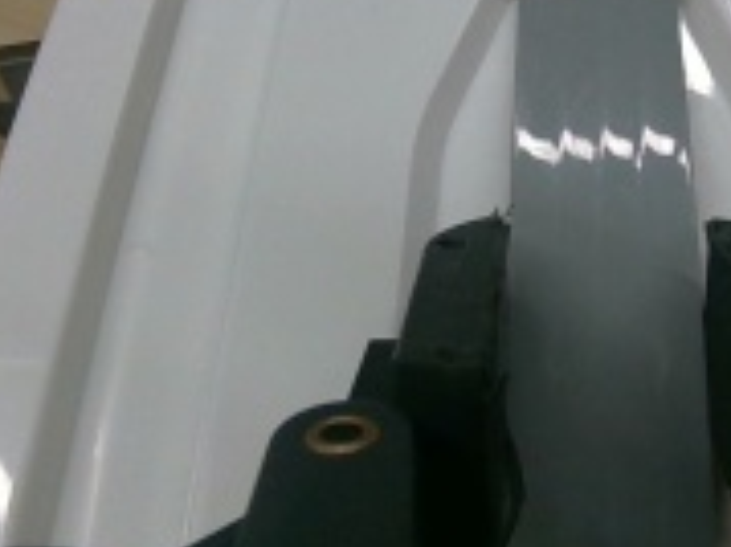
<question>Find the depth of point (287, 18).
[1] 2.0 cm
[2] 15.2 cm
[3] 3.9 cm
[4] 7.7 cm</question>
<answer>2</answer>
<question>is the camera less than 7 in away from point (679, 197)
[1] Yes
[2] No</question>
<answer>1</answer>
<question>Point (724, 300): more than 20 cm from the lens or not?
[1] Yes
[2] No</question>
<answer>2</answer>
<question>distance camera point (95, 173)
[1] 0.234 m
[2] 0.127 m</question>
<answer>2</answer>
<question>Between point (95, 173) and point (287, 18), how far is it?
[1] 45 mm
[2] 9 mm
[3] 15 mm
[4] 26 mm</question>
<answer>1</answer>
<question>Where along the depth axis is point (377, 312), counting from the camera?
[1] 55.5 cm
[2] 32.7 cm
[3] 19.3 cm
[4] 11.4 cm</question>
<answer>4</answer>
